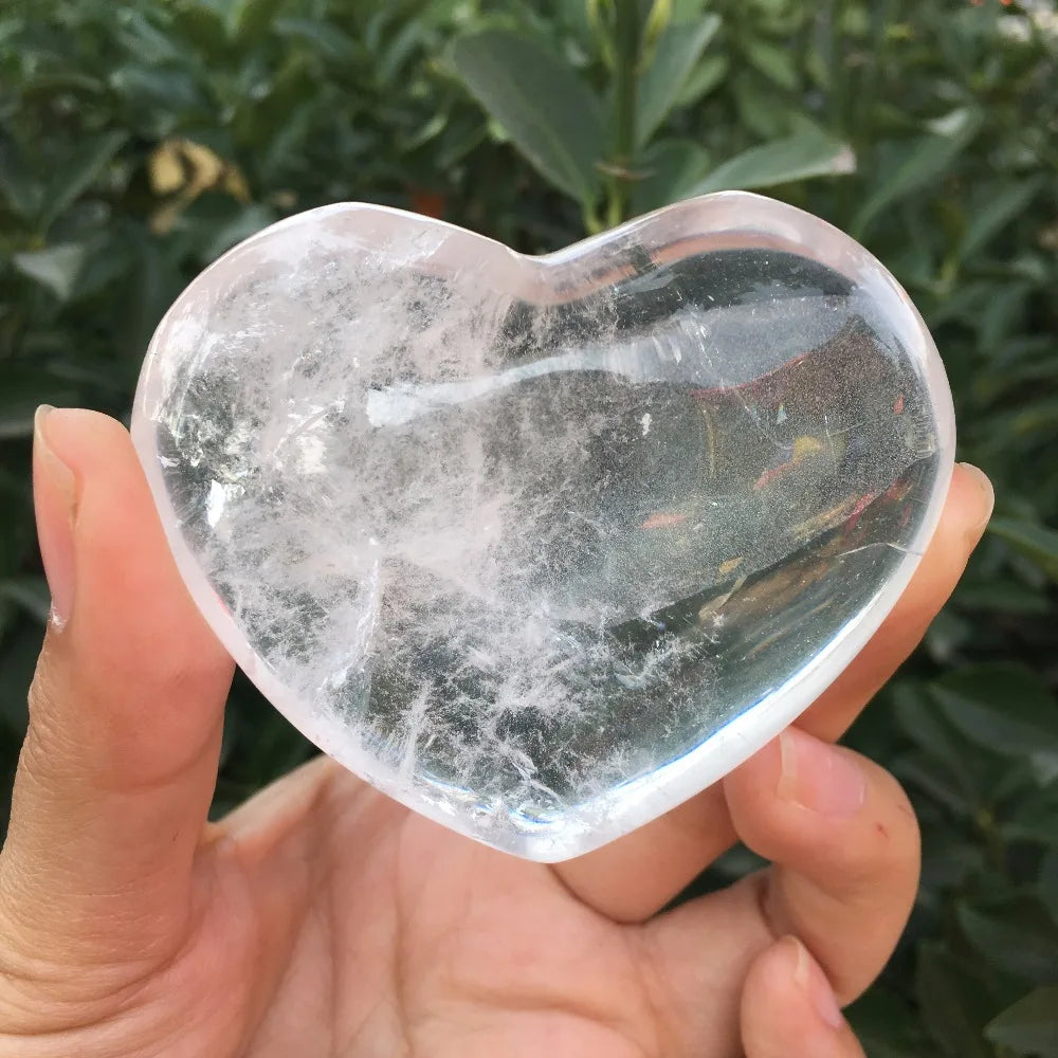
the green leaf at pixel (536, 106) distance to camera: 0.299m.
